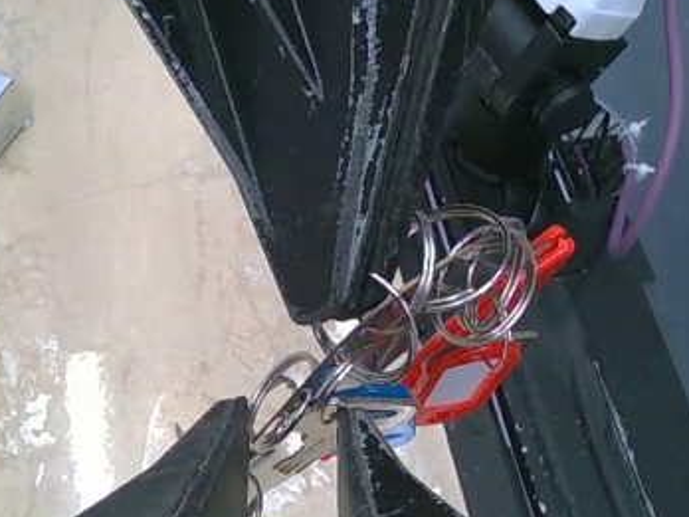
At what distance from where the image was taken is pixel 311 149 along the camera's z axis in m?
0.12

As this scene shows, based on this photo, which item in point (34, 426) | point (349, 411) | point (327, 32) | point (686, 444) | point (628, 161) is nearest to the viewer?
point (327, 32)

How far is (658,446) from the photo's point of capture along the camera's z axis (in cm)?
45.4

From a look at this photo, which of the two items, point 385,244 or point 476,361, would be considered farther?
point 476,361

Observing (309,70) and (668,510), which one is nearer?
(309,70)

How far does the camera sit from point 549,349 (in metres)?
0.48

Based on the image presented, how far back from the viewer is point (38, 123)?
513 mm

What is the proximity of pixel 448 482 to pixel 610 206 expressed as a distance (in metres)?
0.22

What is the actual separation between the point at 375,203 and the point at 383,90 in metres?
0.02

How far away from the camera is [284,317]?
18.49 inches

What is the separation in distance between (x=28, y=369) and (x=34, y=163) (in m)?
0.14

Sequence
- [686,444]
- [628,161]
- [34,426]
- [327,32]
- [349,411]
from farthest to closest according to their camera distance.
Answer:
[628,161] → [686,444] → [34,426] → [349,411] → [327,32]

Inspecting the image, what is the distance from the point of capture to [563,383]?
0.47m

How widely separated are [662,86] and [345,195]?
54.6 cm

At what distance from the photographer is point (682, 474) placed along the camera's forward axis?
44.8 centimetres

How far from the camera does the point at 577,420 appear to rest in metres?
0.46

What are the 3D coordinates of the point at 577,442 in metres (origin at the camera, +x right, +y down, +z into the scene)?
(0.137, 0.109, 0.452)

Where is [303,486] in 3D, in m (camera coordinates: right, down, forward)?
(-0.023, 0.126, 0.424)

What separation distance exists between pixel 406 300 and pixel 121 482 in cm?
32.8

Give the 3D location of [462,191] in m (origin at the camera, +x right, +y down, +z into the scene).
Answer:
(0.078, -0.044, 0.513)

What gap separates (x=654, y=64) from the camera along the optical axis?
604 millimetres

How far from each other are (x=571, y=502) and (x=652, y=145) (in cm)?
27.1

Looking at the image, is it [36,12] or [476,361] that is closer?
[476,361]
